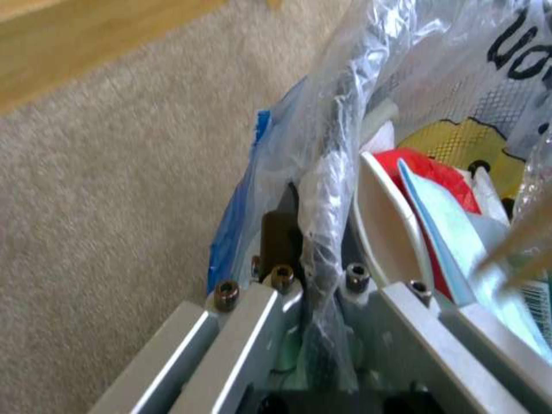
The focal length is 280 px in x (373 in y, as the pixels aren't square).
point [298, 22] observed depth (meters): 0.597
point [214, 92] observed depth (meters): 0.445
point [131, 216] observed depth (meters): 0.340
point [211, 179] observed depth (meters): 0.401
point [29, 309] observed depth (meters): 0.275
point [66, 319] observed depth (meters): 0.287
